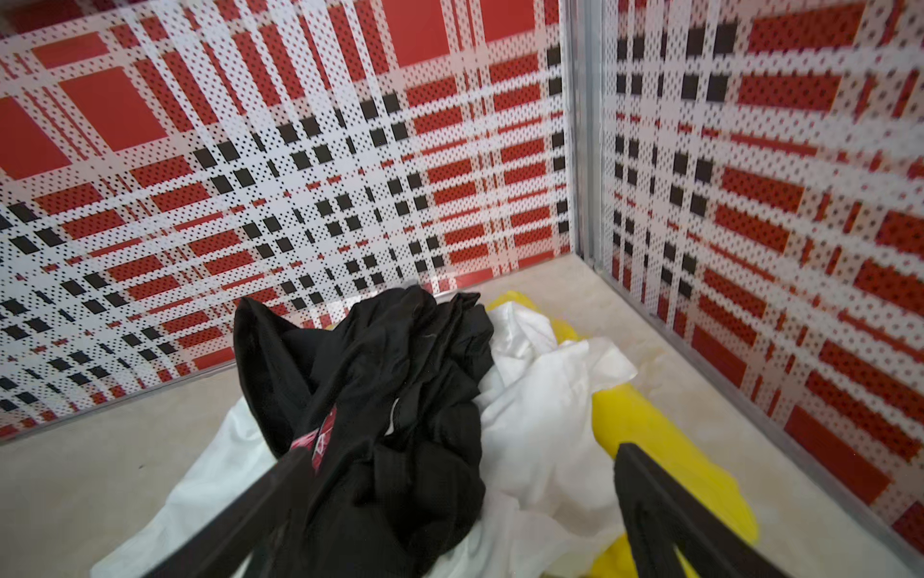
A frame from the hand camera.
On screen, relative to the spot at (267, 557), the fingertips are higher.
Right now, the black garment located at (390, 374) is 150 mm from the gripper tips.
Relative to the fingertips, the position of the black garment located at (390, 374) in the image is higher.
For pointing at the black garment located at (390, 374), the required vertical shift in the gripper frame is down.
